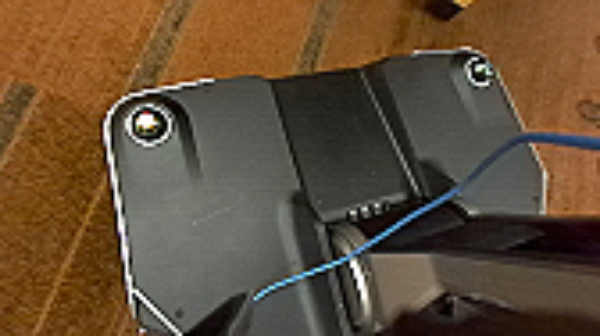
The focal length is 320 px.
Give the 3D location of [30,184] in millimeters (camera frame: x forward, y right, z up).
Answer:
(594, -495, -29)

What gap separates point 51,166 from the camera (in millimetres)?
632

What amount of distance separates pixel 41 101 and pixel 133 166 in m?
0.403

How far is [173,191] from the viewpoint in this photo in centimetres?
40.9

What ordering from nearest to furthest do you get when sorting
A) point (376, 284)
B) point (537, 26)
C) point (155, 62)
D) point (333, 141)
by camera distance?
point (376, 284), point (333, 141), point (155, 62), point (537, 26)

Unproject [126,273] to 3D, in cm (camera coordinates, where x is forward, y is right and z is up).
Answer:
(37.2, -19.9, -12.1)

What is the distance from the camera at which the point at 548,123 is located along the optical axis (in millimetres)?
1007

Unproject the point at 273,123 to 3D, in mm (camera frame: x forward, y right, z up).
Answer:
(459, -38, 64)

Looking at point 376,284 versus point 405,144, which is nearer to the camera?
point 376,284

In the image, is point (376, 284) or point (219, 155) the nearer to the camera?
point (376, 284)

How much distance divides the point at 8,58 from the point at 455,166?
0.776m

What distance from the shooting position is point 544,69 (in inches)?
39.93

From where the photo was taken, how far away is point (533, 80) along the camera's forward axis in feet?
3.307

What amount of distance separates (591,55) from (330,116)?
109.2cm

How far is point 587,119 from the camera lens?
1.070m

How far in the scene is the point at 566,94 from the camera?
1.035 m

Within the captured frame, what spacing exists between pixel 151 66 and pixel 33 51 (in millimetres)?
203

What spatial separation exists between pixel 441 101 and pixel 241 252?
39.8 centimetres

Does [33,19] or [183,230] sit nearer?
[183,230]

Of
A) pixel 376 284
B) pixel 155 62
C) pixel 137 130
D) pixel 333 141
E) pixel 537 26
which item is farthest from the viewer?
pixel 537 26

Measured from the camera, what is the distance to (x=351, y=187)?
479mm

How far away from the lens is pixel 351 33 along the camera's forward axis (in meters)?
0.825

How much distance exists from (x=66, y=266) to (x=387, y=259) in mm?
614
